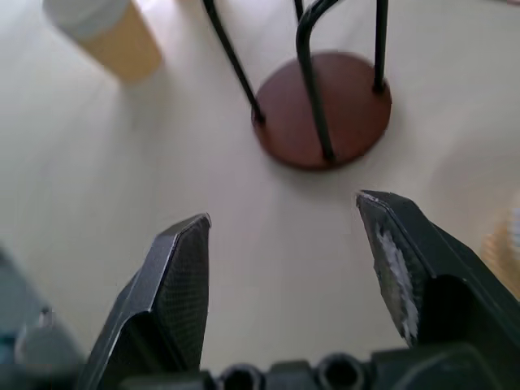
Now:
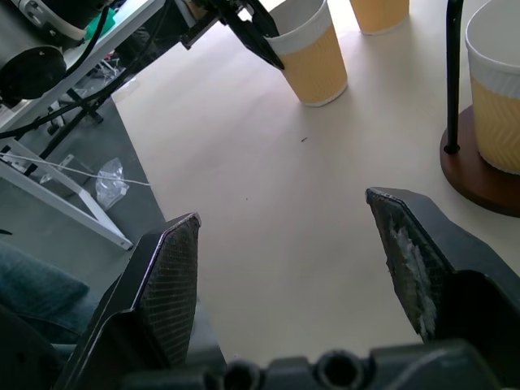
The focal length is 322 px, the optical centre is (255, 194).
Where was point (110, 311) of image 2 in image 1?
on the gripper
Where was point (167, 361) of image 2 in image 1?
on the gripper
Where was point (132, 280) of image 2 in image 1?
on the gripper
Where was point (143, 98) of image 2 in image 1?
out of view
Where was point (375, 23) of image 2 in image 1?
out of view
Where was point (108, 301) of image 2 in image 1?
on the gripper
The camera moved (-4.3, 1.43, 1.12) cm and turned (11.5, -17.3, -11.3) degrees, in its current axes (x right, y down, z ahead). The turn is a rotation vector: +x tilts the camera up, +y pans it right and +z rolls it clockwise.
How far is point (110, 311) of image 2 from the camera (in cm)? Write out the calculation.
In image 1: it moves with the camera, so can't triangulate
Estimated depth ≈ 6.0 cm
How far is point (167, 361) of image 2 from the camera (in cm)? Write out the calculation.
In image 1: it moves with the camera, so can't triangulate
Estimated depth ≈ 6.7 cm
